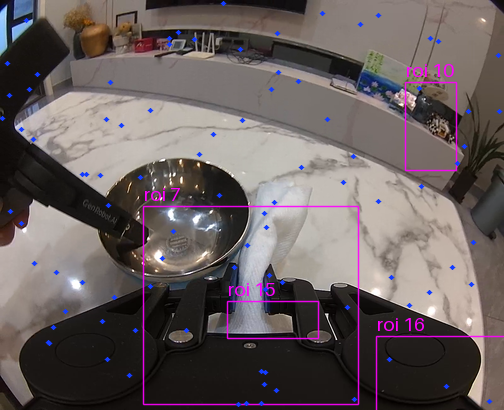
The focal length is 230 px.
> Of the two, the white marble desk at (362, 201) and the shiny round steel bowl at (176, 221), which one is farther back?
white marble desk
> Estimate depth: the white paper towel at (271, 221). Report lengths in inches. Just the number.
5.9
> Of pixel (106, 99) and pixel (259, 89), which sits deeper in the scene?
pixel (259, 89)
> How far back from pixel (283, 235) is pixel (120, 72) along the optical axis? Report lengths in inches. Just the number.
51.2
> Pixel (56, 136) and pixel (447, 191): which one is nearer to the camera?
pixel (56, 136)
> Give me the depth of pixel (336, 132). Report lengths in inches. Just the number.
49.9
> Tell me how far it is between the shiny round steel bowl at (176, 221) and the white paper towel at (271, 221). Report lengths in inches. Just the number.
3.7
